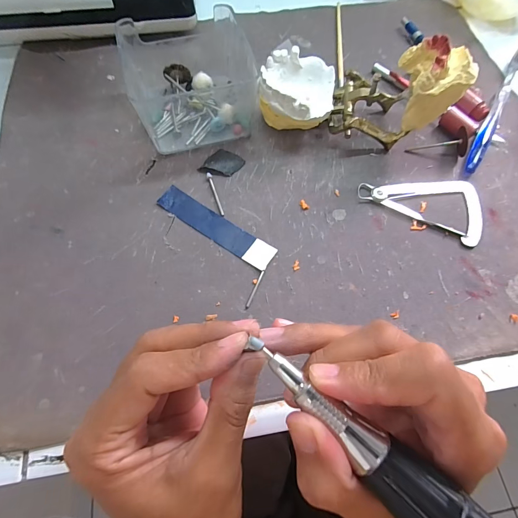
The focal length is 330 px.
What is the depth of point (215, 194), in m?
0.265
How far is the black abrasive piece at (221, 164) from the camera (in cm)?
27.8
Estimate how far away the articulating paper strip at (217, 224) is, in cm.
25.5
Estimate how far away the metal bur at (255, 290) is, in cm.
23.6
